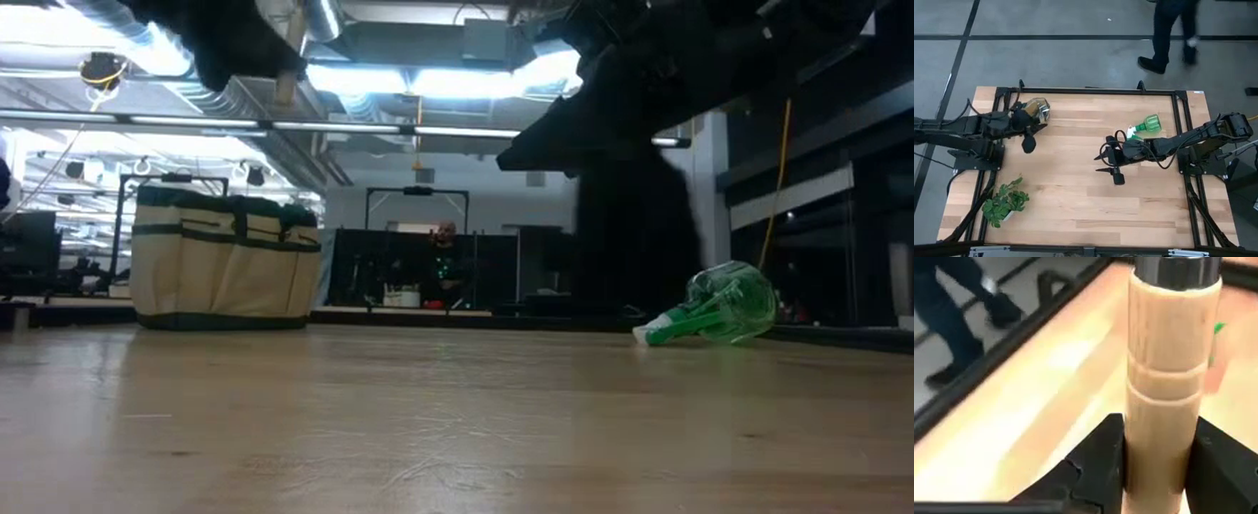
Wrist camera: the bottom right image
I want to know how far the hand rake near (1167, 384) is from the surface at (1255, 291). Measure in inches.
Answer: 26.9 inches
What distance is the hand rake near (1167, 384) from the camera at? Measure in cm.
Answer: 7.8 centimeters
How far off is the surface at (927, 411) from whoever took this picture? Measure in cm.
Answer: 46.2 centimeters
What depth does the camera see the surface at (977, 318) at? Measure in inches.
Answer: 86.8 inches
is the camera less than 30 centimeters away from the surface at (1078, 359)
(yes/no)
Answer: no
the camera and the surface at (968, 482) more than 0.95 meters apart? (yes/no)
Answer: no
